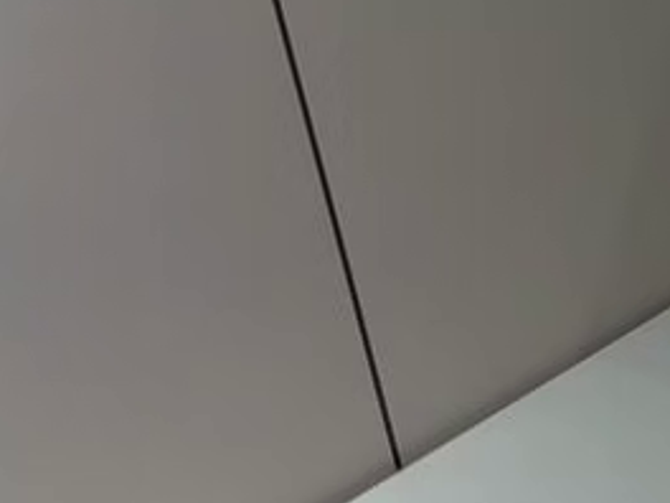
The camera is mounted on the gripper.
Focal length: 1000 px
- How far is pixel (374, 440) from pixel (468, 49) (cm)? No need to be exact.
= 24
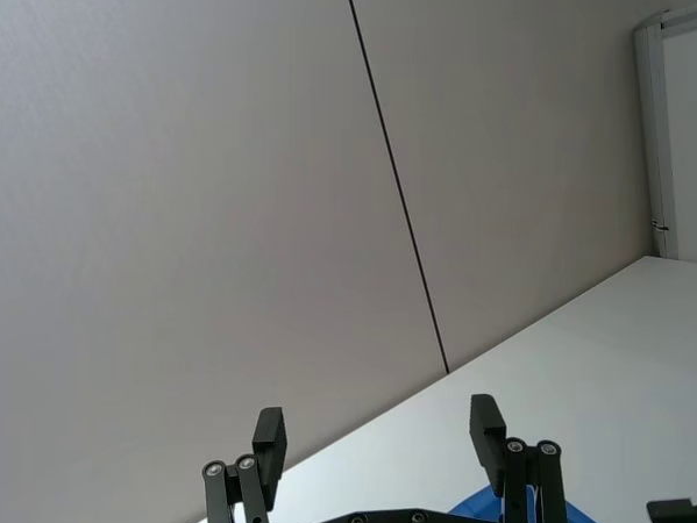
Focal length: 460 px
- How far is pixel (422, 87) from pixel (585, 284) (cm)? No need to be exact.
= 40
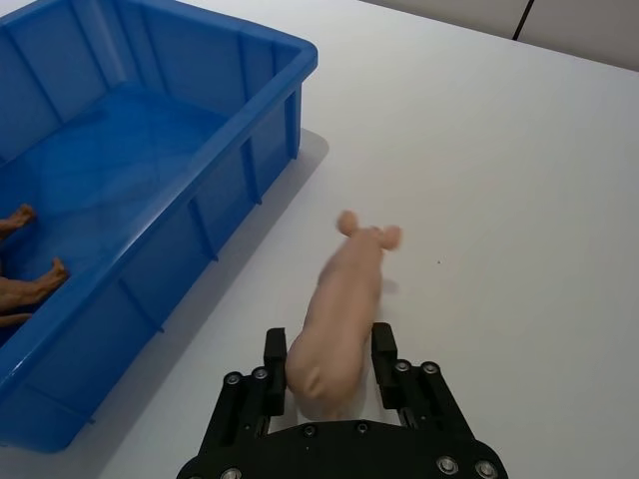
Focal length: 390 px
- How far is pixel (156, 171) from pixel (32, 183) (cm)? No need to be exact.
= 7
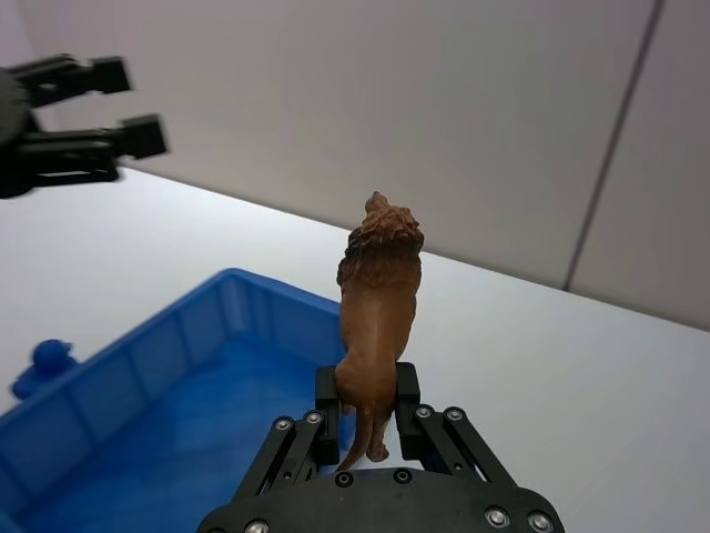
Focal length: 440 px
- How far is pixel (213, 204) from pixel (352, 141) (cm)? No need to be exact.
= 24
